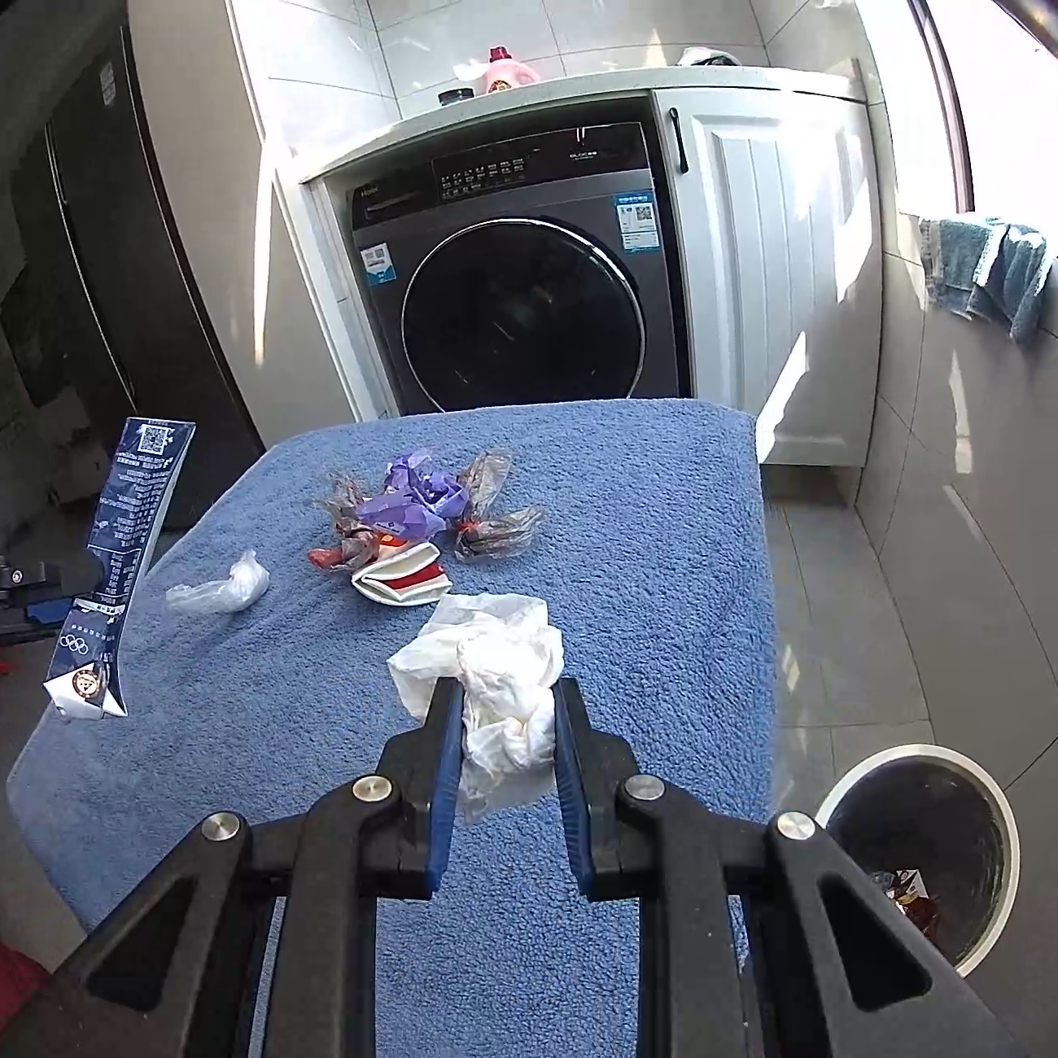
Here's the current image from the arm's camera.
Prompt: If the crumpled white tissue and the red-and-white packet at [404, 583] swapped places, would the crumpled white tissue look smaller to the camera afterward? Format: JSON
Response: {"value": "yes"}

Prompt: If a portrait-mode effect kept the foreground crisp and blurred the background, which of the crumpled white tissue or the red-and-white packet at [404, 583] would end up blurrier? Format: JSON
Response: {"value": "the red-and-white packet"}

